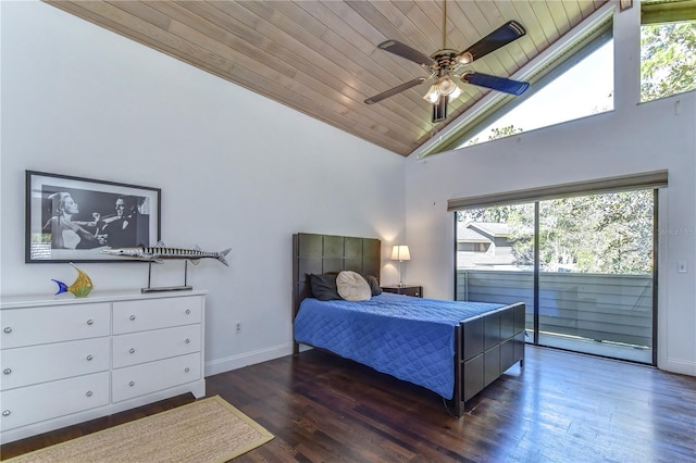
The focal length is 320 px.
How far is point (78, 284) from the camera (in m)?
2.27
